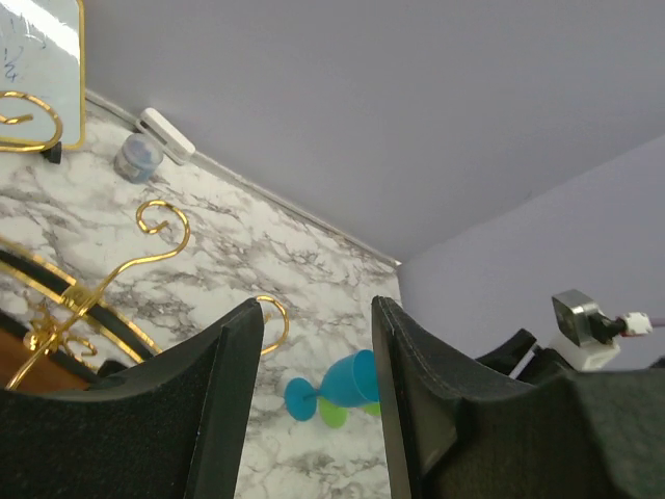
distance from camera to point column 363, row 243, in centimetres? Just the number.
108.7
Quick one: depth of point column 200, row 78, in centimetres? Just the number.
66.7
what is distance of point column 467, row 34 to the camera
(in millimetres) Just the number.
632
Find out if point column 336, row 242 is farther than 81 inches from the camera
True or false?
false
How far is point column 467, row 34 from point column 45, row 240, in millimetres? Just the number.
675
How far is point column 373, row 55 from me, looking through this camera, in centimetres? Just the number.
65.2
